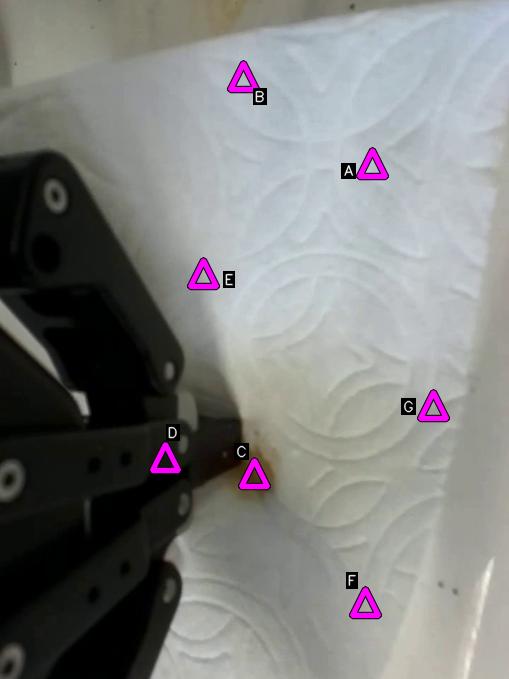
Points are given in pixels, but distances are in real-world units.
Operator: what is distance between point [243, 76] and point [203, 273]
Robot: approximately 2.2 inches
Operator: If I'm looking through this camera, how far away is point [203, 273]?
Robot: approximately 6.1 inches
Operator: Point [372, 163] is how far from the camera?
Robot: approximately 5.1 inches
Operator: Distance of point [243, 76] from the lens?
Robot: approximately 5.6 inches
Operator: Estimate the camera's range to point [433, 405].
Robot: approximately 5.1 inches
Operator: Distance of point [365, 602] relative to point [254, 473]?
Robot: approximately 1.8 inches
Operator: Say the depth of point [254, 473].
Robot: approximately 6.2 inches
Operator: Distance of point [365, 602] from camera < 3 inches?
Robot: nope
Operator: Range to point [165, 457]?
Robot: approximately 4.7 inches
